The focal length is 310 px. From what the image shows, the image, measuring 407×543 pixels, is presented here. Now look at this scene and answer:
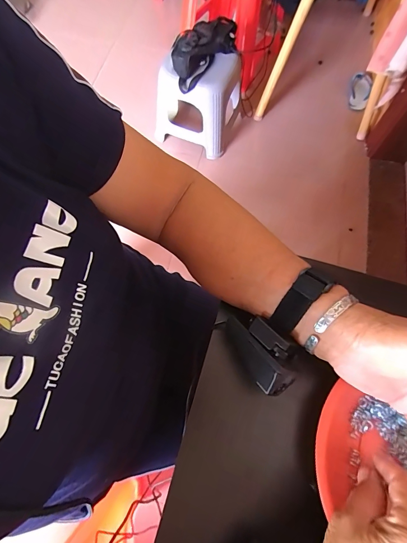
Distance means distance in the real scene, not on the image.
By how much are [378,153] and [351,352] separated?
145.7cm

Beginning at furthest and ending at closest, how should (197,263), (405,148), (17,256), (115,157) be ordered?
(405,148) → (197,263) → (115,157) → (17,256)

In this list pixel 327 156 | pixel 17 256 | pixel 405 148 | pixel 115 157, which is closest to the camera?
pixel 17 256

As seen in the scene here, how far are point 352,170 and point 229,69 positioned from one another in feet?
2.381

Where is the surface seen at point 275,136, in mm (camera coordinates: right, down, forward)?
(393, -743, 1681)

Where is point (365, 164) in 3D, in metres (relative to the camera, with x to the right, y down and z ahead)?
(0.728, -0.485, 1.401)

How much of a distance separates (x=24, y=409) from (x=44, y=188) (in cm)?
14.4

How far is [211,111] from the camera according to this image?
1114 millimetres

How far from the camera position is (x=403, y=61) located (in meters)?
0.988

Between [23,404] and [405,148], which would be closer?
[23,404]

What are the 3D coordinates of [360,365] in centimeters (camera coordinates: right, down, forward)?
(11.5, 6.8, 23.6)

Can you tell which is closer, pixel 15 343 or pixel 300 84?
pixel 15 343

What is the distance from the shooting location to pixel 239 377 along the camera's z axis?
12.92 inches

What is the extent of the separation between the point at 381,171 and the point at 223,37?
2.940 feet

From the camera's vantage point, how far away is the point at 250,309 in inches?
11.22

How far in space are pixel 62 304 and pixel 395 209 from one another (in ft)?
4.669

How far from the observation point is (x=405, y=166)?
4.420ft

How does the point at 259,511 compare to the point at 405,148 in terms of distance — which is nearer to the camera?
the point at 259,511

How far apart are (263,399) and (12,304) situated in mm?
244

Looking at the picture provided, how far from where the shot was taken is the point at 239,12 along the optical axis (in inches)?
49.50

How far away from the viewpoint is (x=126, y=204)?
0.948 ft

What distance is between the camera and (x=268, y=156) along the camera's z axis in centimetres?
170.3

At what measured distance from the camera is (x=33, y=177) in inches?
7.72
